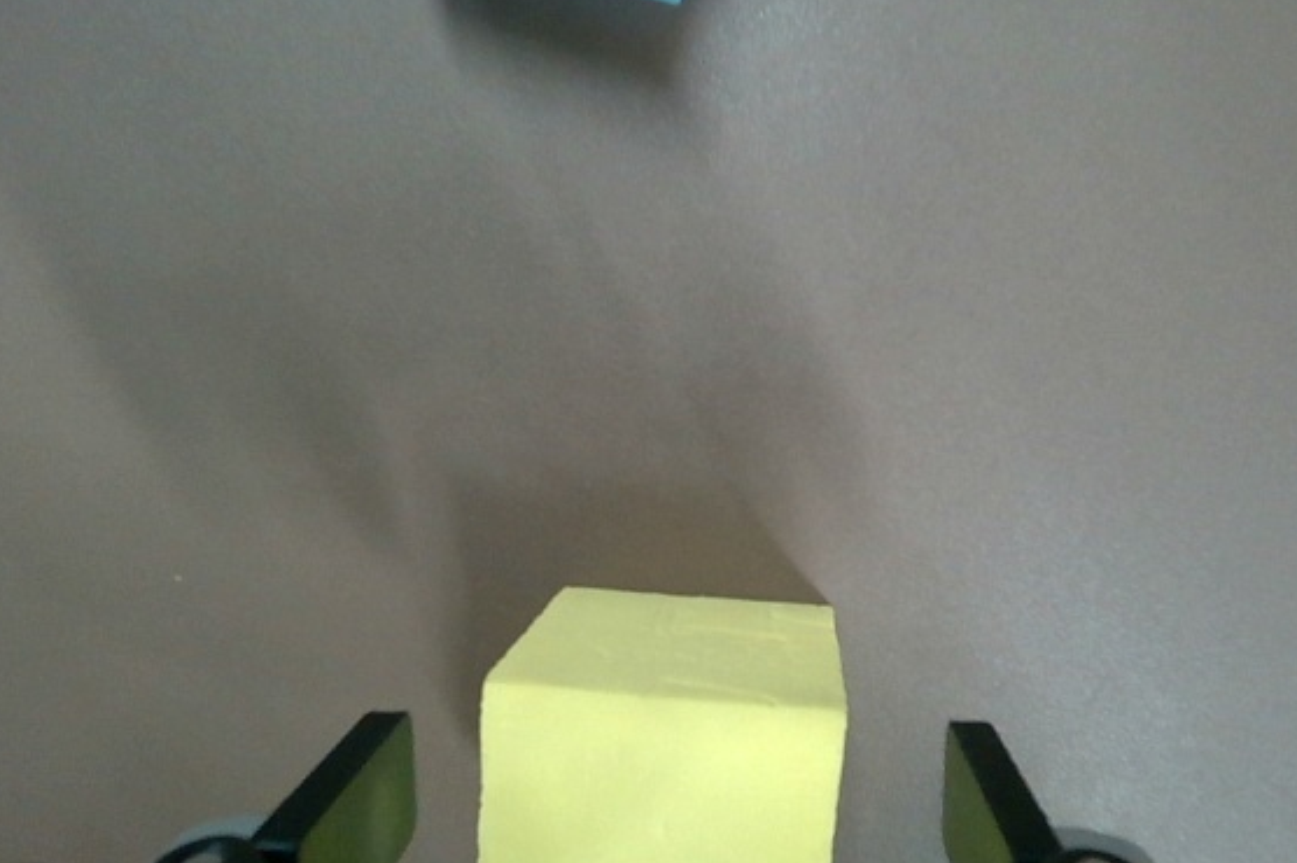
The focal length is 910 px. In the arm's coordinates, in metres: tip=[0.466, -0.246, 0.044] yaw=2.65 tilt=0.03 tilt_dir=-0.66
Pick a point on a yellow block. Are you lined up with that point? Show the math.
Yellow block: pixel (663, 787)
Going straight down, the gripper lands at: (680, 766)
Gap right in the picture ≈ -0.003 m
Gap up in the picture ≈ -0.001 m
Picture right, in the arm's axes = (cos(yaw), sin(yaw)) = (cos(2.65), sin(2.65)) = (-0.882, 0.472)
Picture up, in the arm's axes = (-sin(yaw), cos(yaw)) = (-0.472, -0.882)
Move = gap right · picture right + gap up · picture up = -0.003 · (-0.882, 0.472) + (-0.001) · (-0.472, -0.882) = (0.003, -0.001) m
Target = tip + move = (0.466, -0.246) + (0.003, -0.001) = (0.469, -0.247) m
Length of the move = √(0.003² + (-0.001)²) = 0.003 m
Lined up (within 0.02 m)? 0.003 < 0.02, so yes
